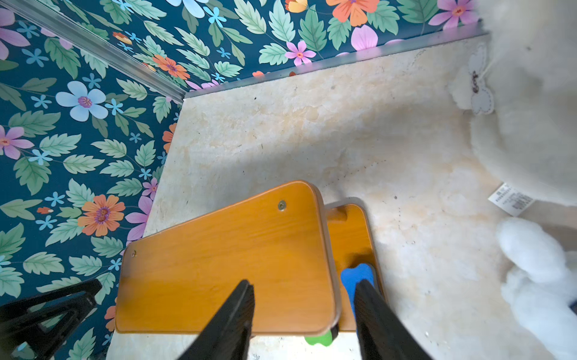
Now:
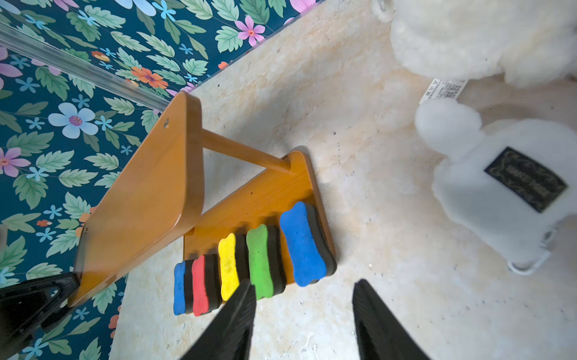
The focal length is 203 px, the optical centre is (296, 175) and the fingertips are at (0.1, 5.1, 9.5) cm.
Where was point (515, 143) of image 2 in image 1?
out of view
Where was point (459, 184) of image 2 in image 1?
[540, 307]
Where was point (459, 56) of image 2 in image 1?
[552, 193]
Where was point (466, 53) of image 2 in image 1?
[560, 195]
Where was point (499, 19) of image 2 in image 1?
out of view
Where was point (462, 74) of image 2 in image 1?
[545, 199]
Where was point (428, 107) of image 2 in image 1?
[517, 228]
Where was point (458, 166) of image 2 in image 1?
[541, 290]
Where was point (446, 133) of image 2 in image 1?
[533, 260]
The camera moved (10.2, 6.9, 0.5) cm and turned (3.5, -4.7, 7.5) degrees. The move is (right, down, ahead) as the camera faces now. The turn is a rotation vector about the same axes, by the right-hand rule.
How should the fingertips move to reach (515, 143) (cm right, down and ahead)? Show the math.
Match in image 1: out of view, so can't triangulate
Depth by eye ~ 11.1 cm
Right of the camera ~ 12.0 cm
Down from the camera ~ -1.6 cm
Offset = (right, down, depth) - fingertips = (12.0, -1.6, 11.1) - (0.1, 5.1, 9.5) = (11.9, -6.7, 1.6) cm
Between the fingers? no
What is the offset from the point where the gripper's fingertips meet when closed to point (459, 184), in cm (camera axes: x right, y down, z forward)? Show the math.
Match in image 1: (540, 307)
Lens distortion: small
With the camera's turn undone = (540, 307) rotated by (-3.5, 4.7, -7.5) degrees = (617, 303)
Shift in x = 617 - 459 = 158 px
Pixels from centre = 617 - 296 = 321 px
Depth = (focal length * move right - pixels from centre * move ahead) / shift = (203 * 10.2 - 321 * 0.5) / 158 = (2070.6 - 160.5) / 158 = 1910.1 / 158 = 12.1 cm
Right of the camera = (x - centre x) * depth / focal length = (459 - 296) * 12.1 / 203 = 9.7 cm
Down from the camera = (y - centre y) * depth / focal length = (184 - 175) * 12.1 / 203 = 0.5 cm
Offset = (right, down, depth) - fingertips = (9.7, 0.5, 12.1) - (0.1, 5.1, 9.5) = (9.6, -4.6, 2.6) cm
Between the fingers? no
